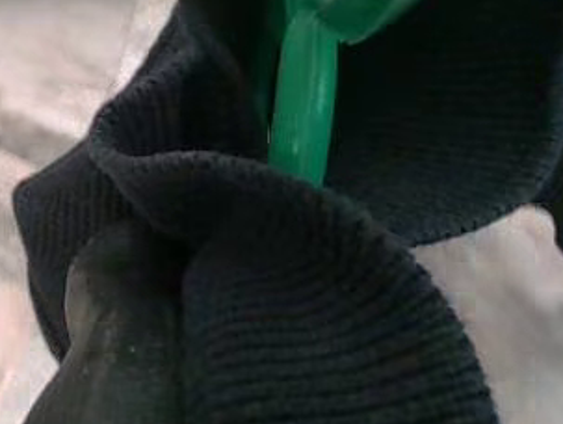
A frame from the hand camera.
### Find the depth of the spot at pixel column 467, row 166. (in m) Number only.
0.08

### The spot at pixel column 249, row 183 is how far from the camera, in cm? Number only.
7

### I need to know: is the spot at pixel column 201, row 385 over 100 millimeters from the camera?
no

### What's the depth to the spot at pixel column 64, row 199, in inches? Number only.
4

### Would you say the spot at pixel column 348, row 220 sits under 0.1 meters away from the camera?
yes

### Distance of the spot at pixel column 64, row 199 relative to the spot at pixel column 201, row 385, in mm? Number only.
51

